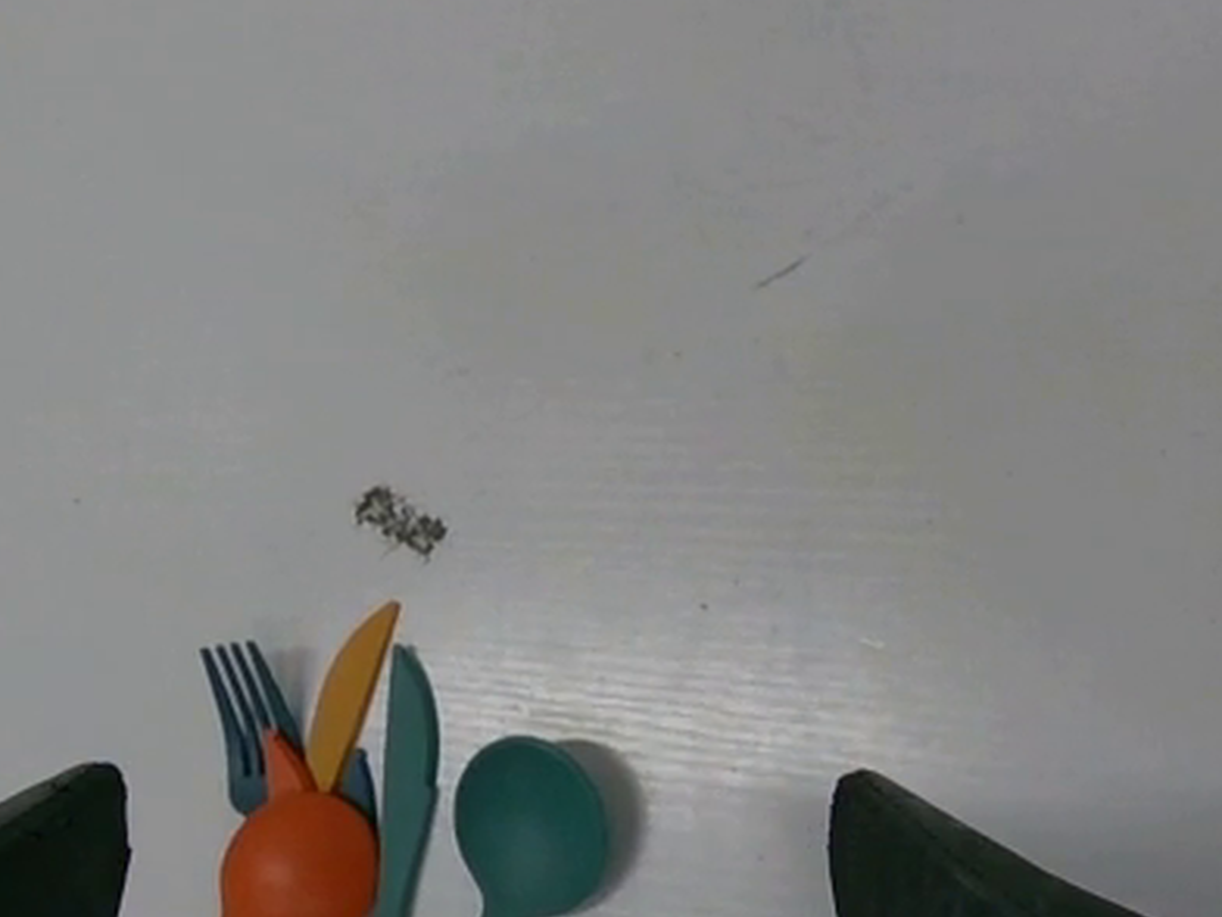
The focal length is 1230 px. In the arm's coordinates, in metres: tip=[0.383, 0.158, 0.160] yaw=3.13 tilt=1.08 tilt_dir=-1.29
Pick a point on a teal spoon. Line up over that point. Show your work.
Teal spoon: pixel (531, 818)
Where the gripper would land: (793, 806)
Gap right in the picture ≈ -0.059 m
Gap up in the picture ≈ -0.003 m
Picture right, in the arm's axes = (cos(yaw), sin(yaw)) = (cos(3.13), sin(3.13)) = (-1.000, 0.012)
Picture up, in the arm's axes = (-sin(yaw), cos(yaw)) = (-0.012, -1.000)
Move = gap right × picture right + gap up × picture up = -0.059 × (-1.000, 0.012) + (-0.003) × (-0.012, -1.000) = (0.059, 0.002) m
Goal = tip + move = (0.383, 0.158) + (0.059, 0.002) = (0.442, 0.160) m
Length of the move = √(0.059² + 0.002²) = 0.059 m
Lined up before the move (within 0.02 m)? 0.059 ≥ 0.02, so no
